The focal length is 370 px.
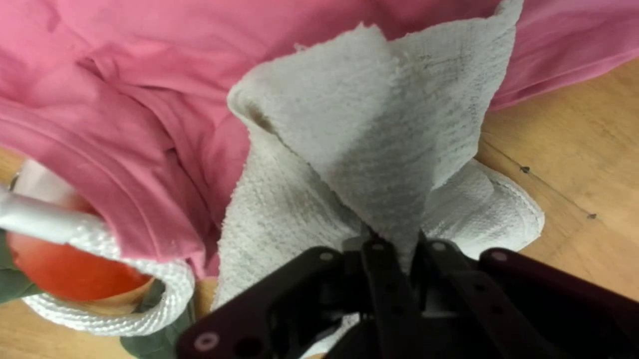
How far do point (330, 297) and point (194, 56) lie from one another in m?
0.144

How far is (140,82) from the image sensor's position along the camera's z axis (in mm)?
195

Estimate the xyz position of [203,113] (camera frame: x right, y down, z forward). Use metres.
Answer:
(-0.066, -0.038, 0.205)

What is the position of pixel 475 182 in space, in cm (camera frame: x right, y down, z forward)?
(8.6, 0.0, 20.3)

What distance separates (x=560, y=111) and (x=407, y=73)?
13.4 centimetres

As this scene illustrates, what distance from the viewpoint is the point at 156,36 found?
18.3cm

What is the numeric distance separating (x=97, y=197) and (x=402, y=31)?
167 millimetres

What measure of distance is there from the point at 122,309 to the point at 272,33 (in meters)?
0.212

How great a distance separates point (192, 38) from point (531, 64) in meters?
0.182

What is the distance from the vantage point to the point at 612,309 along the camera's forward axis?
95mm

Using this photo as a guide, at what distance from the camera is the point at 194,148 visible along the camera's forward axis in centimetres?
21.1

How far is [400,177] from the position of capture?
14.1 cm

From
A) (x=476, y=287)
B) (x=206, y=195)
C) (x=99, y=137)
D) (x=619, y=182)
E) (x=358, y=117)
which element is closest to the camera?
(x=476, y=287)

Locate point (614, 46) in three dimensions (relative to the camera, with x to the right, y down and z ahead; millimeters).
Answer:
(160, -74, 200)

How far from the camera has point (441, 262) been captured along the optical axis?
118 mm

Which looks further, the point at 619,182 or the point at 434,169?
the point at 619,182

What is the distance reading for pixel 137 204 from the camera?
171 mm

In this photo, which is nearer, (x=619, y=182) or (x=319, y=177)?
(x=319, y=177)

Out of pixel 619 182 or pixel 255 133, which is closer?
pixel 255 133

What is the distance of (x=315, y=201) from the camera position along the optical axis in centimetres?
14.8

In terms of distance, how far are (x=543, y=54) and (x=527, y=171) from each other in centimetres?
7.3

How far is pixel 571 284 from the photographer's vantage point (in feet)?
0.348

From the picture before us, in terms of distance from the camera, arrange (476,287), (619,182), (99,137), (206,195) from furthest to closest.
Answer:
1. (619,182)
2. (206,195)
3. (99,137)
4. (476,287)
